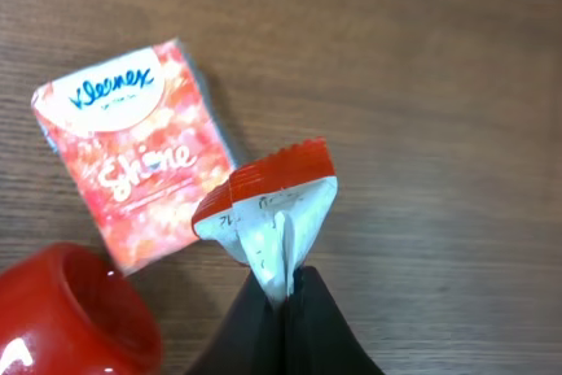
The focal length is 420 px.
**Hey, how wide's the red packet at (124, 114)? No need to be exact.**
2 inches.

